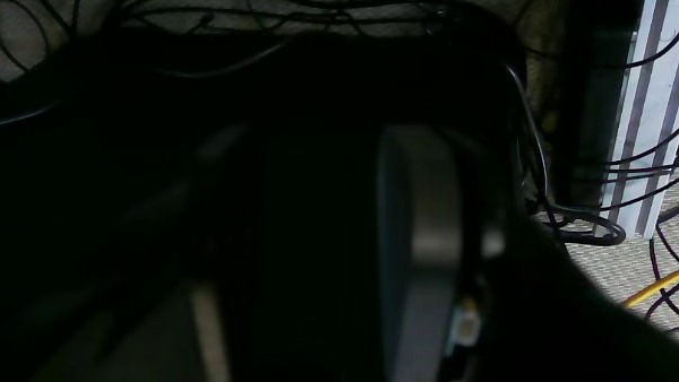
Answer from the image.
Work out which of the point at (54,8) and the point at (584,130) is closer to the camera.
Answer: The point at (584,130) is the nearer one.
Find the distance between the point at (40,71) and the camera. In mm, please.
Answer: About 614 mm.
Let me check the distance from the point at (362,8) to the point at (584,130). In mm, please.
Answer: Roughly 251 mm.
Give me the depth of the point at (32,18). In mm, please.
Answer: Depth: 716 mm.
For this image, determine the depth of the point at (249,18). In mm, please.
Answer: I'd say 663 mm.
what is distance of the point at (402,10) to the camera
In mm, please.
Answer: Close to 626 mm.
